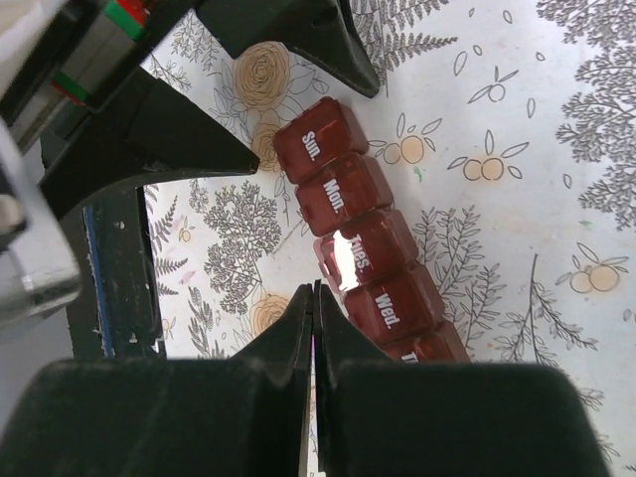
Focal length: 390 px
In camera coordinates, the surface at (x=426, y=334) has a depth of 6 inches.
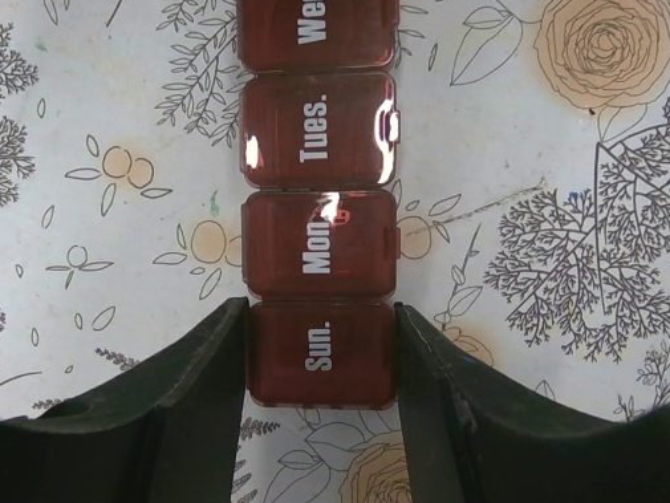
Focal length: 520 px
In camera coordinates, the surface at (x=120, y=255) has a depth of 6 inches.
